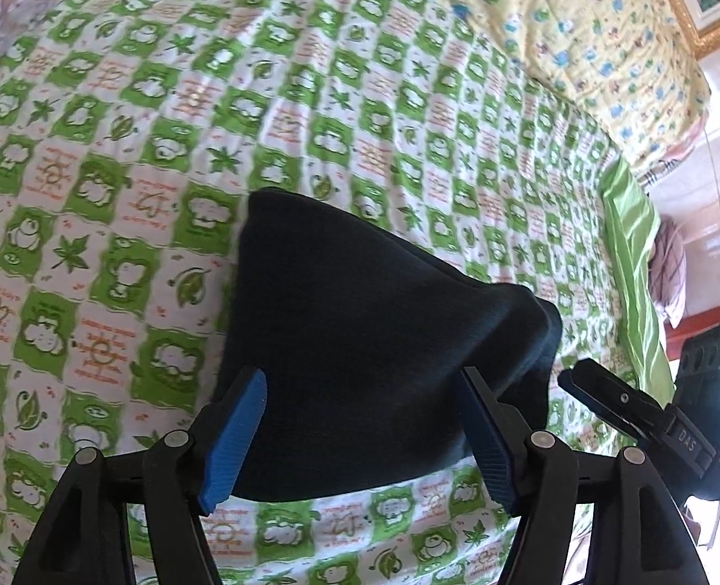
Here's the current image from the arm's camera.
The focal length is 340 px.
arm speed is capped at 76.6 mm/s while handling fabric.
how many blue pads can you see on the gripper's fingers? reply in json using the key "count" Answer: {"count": 2}
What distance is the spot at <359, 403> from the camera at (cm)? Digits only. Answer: 15.4
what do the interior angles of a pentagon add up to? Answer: the interior angles of a pentagon add up to 540 degrees.
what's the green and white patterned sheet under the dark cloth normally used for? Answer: covering a bed
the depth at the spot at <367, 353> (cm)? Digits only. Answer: 16.0
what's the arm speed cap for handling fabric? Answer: 76.6 mm/s
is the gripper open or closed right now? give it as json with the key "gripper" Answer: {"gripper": "open"}
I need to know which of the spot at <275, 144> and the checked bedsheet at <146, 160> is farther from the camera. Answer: spot at <275, 144>
